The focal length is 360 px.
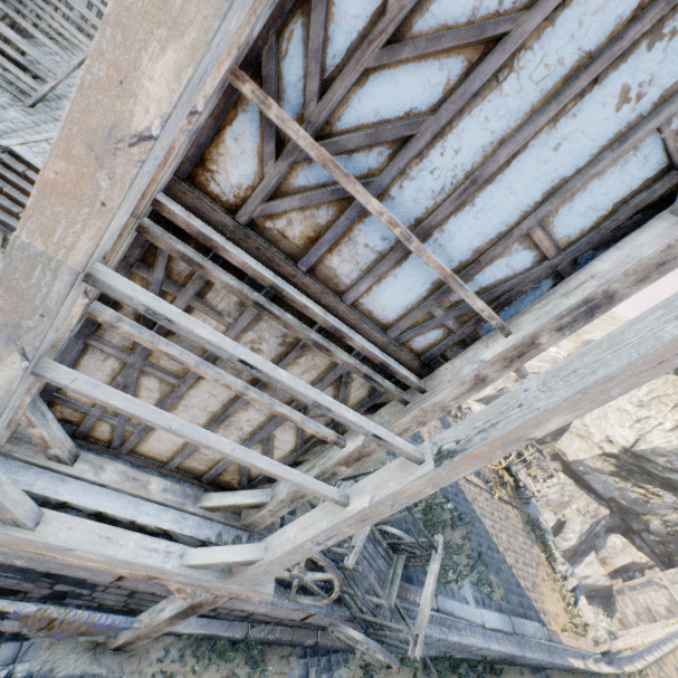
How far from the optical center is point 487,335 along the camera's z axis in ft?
9.71

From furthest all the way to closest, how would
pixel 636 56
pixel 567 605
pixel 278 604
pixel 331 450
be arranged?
pixel 567 605 > pixel 278 604 > pixel 331 450 > pixel 636 56

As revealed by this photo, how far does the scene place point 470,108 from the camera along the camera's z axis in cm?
206

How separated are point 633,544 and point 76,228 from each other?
36.7 metres

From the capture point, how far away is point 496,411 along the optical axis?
2.53m

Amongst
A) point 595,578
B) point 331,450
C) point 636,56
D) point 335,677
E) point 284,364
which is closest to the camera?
point 636,56

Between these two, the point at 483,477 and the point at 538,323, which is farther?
the point at 483,477

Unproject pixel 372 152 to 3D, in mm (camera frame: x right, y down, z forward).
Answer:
(210, -1151, 2192)

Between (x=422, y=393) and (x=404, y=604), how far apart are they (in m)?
5.73

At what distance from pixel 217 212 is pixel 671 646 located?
2476 centimetres

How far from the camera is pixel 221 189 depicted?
2.30 m

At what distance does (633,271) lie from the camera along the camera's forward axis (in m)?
2.35

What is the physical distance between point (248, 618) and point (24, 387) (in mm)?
6158

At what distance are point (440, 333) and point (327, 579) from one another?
12.8 feet

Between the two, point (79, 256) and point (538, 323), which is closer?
point (79, 256)

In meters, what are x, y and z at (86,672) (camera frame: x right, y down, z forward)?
(-3.63, 4.81, 5.27)

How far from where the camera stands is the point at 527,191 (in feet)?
7.77

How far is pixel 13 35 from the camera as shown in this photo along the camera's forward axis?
7966 millimetres

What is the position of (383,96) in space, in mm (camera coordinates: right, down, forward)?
(257, -1376, 2013)

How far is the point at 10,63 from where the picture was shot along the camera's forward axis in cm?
790

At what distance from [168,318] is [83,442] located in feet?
9.48

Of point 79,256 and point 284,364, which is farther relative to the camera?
point 284,364

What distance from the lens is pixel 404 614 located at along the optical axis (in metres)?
6.23
